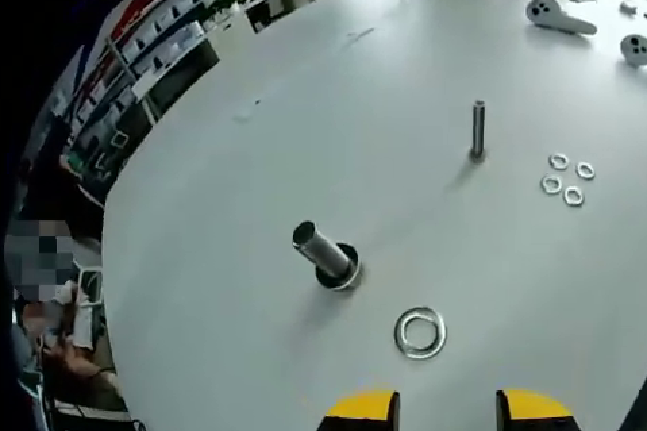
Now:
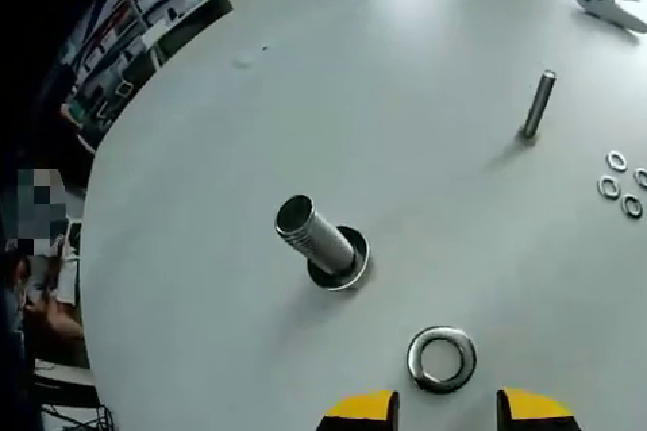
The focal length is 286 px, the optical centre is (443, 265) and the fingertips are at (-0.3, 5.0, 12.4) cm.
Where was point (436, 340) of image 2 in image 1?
[416, 318]
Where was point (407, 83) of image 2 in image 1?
[381, 121]
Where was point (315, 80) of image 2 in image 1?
[305, 127]
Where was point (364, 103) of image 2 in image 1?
[347, 143]
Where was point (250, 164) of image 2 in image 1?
[259, 202]
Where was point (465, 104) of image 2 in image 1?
[427, 135]
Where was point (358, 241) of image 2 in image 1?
[351, 252]
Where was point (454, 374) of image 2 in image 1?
[431, 343]
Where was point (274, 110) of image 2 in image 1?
[274, 155]
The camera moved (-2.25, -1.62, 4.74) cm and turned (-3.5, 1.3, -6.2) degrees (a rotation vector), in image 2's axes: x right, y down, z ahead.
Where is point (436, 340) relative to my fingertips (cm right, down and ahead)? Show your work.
In image 1: (416, 318)
Lens distortion: small
With the camera's turn undone = (416, 318) rotated by (3.5, -1.3, 6.2) degrees = (405, 297)
Disparity in y = 297 - 340 = -43 px
Pixels from centre = 297 - 265 = 32 px
Depth = (focal length * move down - pixels from centre * move ahead) / disparity = (286 * (-1.62) - 32 * 4.74) / (-43) = (-463.32 - 151.68) / (-43) = -615 / (-43) = 14.3 cm
Right of the camera = (x - centre x) * depth / focal length = (436 - 443) * 14.3 / 286 = -0.4 cm
Down from the camera = (y - centre y) * depth / focal length = (340 - 265) * 14.3 / 286 = 3.8 cm
From the fingertips = (right, down, depth) - fingertips = (-0.4, 3.8, 14.3) - (-0.3, 5.0, 12.4) = (-0.1, -1.2, 1.9) cm
Would closing now pinch that exact spot? no
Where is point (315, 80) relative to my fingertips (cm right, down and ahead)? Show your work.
In image 1: (305, 127)
Lens distortion: too large to triangulate
Depth ≈ 20.7 cm
Right of the camera ≈ -12.0 cm
Down from the camera ≈ -17.4 cm
From the fingertips = (right, down, depth) - fingertips = (-12.0, -17.4, 20.7) - (-0.3, 5.0, 12.4) = (-11.7, -22.4, 8.3) cm
Would closing now pinch that exact spot? no
